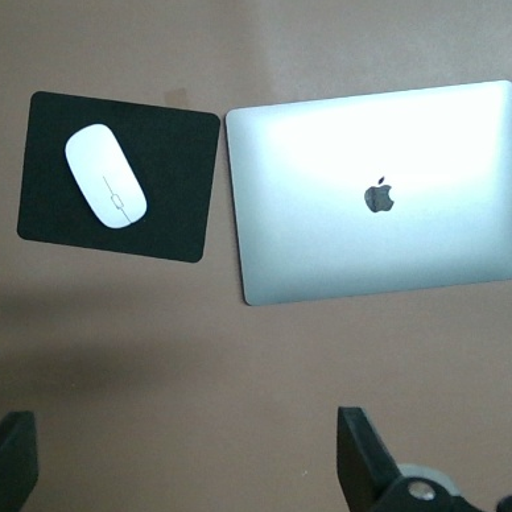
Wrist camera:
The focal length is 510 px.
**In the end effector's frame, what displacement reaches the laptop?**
You'd move 16.9 cm to the right, 6.4 cm up and 38.7 cm forward.

